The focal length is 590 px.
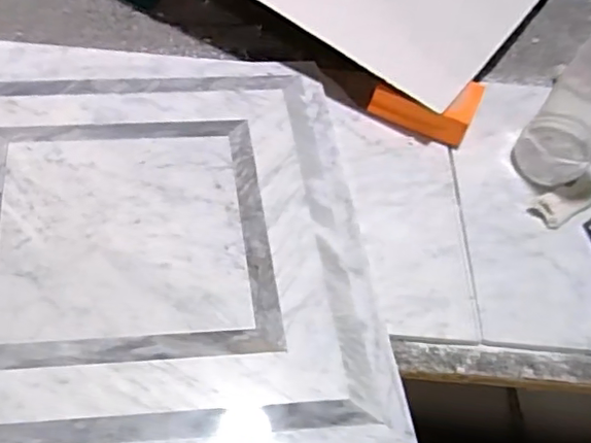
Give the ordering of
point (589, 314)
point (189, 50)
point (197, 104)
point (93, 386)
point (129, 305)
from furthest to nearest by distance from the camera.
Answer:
point (189, 50) → point (197, 104) → point (589, 314) → point (129, 305) → point (93, 386)

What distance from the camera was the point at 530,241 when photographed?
1.840ft

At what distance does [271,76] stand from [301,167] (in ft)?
0.400

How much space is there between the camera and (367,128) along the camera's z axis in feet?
2.011

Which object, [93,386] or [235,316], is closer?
[93,386]

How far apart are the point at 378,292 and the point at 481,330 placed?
0.089m

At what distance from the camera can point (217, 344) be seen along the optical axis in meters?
0.427

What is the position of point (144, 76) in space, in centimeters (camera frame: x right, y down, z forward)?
(-15.2, -14.2, 59.0)

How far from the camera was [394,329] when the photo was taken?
47.4 centimetres

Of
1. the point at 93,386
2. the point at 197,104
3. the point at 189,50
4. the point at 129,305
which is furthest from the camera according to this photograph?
the point at 189,50

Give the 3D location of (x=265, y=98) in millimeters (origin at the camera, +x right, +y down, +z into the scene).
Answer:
(-33, -119, 601)

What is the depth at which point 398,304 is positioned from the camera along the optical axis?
0.489m

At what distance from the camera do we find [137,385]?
394 mm

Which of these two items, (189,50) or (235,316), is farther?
(189,50)

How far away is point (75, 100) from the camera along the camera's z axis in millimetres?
559

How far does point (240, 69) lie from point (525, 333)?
1.210 feet

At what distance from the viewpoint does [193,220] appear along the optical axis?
490mm

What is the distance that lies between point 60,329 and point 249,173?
21.8 cm

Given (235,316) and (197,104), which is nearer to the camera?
(235,316)

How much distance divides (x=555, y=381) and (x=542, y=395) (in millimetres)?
783

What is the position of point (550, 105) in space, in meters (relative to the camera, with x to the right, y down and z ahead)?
(0.231, -0.103, 0.606)

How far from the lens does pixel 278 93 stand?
60.9cm

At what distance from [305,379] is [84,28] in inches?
18.28
